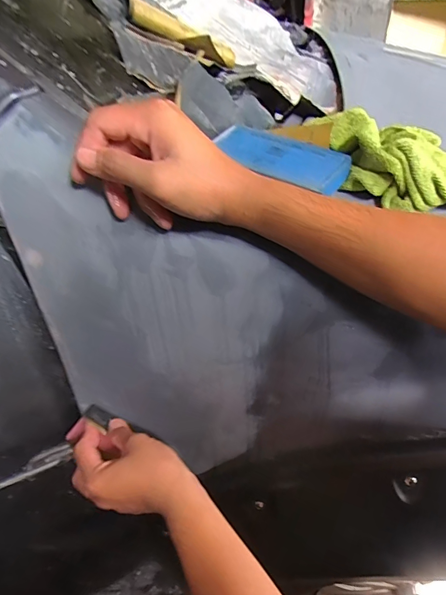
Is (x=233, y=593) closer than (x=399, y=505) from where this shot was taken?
Yes

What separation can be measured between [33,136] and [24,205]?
0.172 feet

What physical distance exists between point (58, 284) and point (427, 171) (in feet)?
1.182

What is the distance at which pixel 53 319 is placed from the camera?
1.326ft

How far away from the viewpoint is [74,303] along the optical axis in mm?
392

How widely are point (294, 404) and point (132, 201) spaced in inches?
9.62

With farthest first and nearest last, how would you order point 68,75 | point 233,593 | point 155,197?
point 68,75 > point 155,197 > point 233,593

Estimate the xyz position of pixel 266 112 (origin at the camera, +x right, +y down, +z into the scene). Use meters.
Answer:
(0.071, -0.246, 0.607)

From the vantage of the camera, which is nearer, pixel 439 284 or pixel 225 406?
pixel 439 284

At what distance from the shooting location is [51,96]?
38.3 centimetres

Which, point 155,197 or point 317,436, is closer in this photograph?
point 155,197

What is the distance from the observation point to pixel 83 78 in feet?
1.455

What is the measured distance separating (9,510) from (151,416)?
0.235 metres

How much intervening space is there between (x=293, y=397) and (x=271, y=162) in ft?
0.774

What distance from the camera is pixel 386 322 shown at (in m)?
0.351

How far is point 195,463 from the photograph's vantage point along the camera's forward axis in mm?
435

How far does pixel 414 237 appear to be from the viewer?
0.850 feet

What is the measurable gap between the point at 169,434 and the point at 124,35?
449 mm

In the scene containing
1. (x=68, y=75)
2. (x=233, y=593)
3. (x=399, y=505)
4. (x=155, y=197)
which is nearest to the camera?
(x=233, y=593)

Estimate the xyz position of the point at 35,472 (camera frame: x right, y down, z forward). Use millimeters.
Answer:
(-227, 221, 465)

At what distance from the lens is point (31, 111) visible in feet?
1.195

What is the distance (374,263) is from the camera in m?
0.278

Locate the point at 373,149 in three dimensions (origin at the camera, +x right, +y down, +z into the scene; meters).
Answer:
(0.141, -0.128, 0.365)
